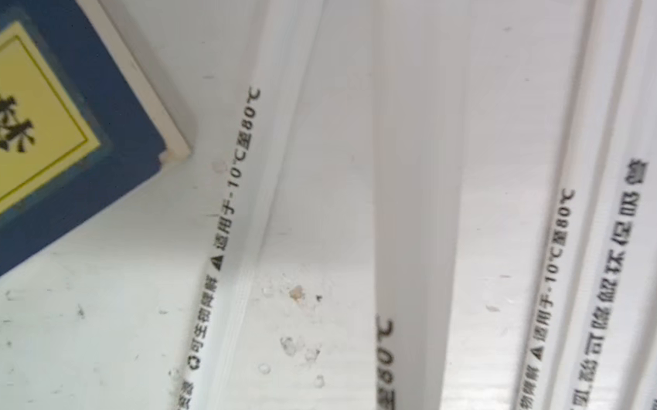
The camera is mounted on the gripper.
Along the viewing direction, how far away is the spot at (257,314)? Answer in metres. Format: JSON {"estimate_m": 0.151}
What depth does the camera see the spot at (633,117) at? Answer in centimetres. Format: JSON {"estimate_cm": 12.8}
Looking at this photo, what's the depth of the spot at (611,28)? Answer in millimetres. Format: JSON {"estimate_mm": 127}
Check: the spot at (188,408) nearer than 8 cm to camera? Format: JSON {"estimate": false}
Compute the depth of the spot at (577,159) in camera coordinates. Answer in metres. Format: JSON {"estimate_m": 0.132}
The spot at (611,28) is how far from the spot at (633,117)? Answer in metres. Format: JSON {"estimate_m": 0.022}
